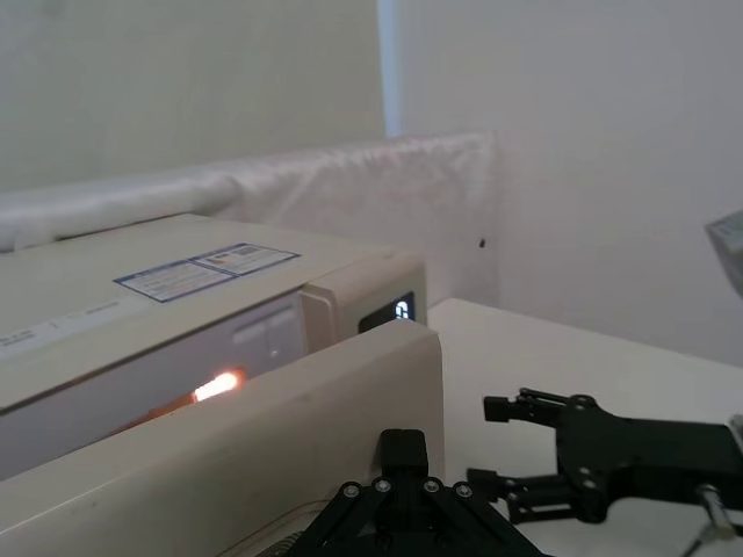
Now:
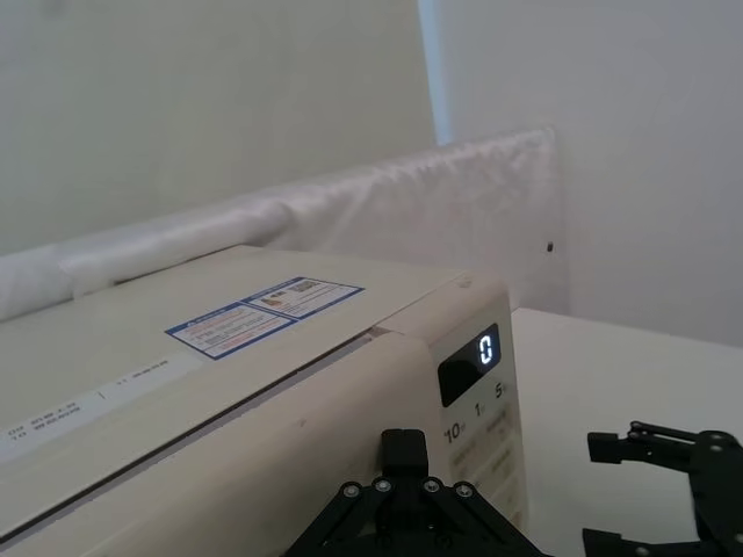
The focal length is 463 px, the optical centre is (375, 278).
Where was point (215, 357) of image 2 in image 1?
[162, 301]
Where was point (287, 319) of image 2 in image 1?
[229, 275]
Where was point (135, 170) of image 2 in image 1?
[83, 130]
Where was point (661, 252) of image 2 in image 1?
[578, 255]
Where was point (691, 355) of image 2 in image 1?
[592, 346]
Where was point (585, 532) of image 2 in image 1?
[469, 471]
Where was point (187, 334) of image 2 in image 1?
[135, 283]
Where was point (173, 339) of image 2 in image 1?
[122, 286]
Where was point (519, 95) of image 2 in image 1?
[465, 99]
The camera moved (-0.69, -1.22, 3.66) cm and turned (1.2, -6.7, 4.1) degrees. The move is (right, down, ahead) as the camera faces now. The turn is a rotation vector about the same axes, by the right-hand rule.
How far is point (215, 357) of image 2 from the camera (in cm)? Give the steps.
Same point in image 1: (162, 301)
Lens distortion: small
With the camera's turn undone = (162, 301) rotated by (-1.2, 6.7, -4.1) degrees = (227, 322)
Disparity in y = 322 - 357 = -35 px
Pixels from centre = 322 - 278 = 44 px
Depth = (focal length * move down - pixels from centre * move ahead) / disparity = (463 * (-1.22) - 44 * 3.66) / (-35) = (-564.86 - 161.04) / (-35) = -725.9 / (-35) = 20.7 cm
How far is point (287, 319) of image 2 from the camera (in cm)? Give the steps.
Same point in image 1: (229, 275)
Lens distortion: small
With the camera's turn undone = (229, 275) rotated by (-1.2, 6.7, -4.1) degrees = (287, 293)
Disparity in y = 293 - 319 = -26 px
Pixels from centre = 293 - 278 = 15 px
Depth = (focal length * move down - pixels from centre * move ahead) / disparity = (463 * (-1.22) - 15 * 3.66) / (-26) = (-564.86 - 54.9) / (-26) = -619.76 / (-26) = 23.8 cm
